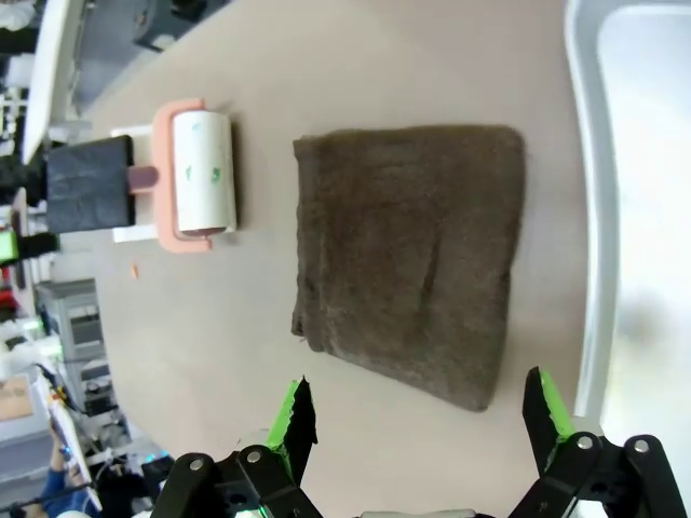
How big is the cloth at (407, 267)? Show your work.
True size: about 16.3 cm
Edge pixels: (407, 382), (409, 128)
Size in the image = sqrt((409 - 407)^2 + (382 - 128)^2) = 254 px
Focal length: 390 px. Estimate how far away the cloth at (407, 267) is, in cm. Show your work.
Depth = focal length * true size / size in the image = 390 * 16.3 / 254 = 25.0 cm
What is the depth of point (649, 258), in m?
0.158
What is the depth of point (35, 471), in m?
3.414
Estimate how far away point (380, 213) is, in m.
0.247
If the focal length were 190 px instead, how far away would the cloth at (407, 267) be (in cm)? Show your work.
Depth = focal length * true size / size in the image = 190 * 16.3 / 254 = 12.2 cm
